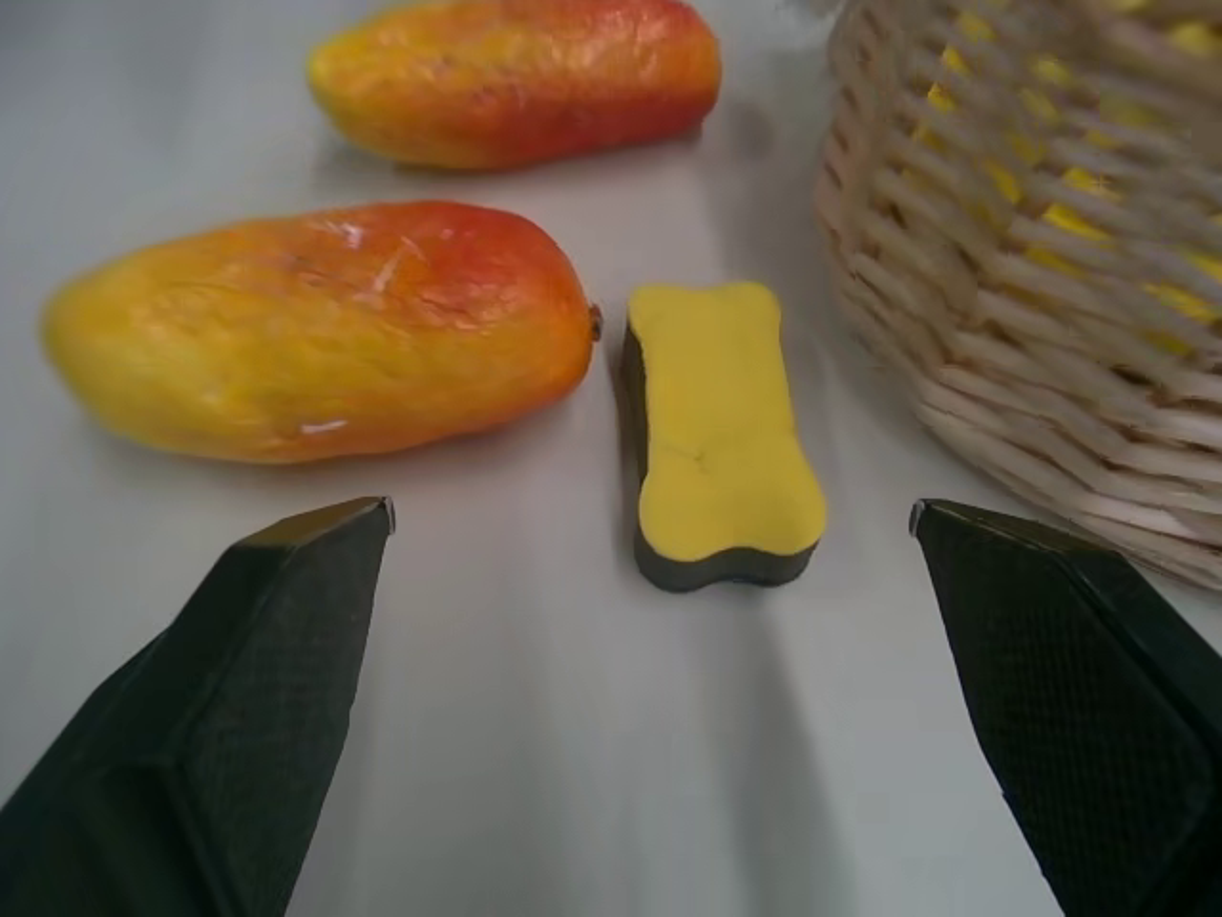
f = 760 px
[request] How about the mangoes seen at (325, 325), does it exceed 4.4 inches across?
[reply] no
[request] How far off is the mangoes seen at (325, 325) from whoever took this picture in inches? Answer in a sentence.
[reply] It's 5.7 inches away.
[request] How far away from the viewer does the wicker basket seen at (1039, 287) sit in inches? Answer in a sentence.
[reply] That's 5.4 inches.
